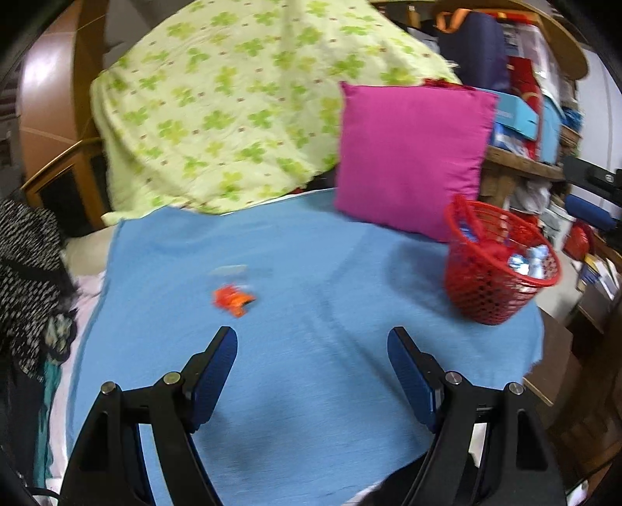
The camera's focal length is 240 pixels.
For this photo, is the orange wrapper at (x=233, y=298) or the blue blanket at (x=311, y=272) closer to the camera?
The orange wrapper, by the look of it.
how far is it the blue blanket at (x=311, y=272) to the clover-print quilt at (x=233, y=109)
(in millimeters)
It's about 837 millimeters.
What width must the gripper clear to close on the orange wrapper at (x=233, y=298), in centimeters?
Best guess: 4.6 centimeters.
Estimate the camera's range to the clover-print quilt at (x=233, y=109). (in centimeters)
The depth is 81.1 centimeters.
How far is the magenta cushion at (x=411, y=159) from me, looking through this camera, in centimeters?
43.2 centimeters, roughly.
